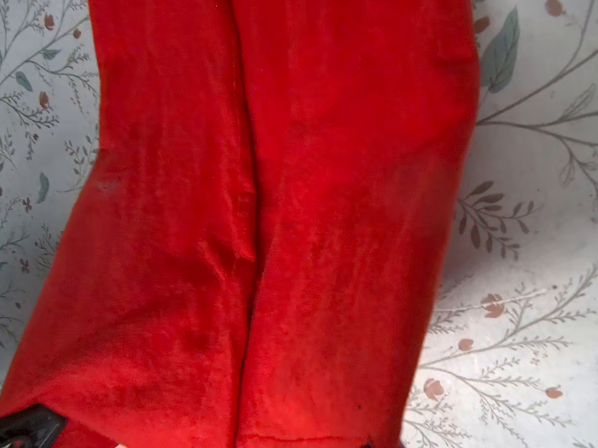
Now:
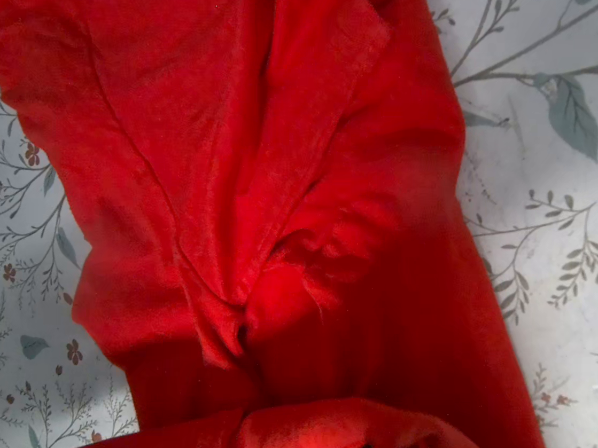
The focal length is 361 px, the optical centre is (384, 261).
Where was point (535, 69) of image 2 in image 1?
out of view
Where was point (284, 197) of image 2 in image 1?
out of view
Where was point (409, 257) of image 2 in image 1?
out of view
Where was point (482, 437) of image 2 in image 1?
out of view
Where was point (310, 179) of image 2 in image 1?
out of view
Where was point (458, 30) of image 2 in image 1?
out of view
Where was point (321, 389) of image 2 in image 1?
out of view
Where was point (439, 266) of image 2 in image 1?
out of view
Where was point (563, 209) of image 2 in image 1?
out of view
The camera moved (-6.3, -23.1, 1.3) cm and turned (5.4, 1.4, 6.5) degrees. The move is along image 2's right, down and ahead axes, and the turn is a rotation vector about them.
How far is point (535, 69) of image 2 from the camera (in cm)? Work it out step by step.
Same point in image 1: out of view, so can't triangulate
Depth ≈ 14.8 cm
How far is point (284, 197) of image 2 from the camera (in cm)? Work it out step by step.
Same point in image 1: out of view, so can't triangulate
Depth ≈ 16.8 cm
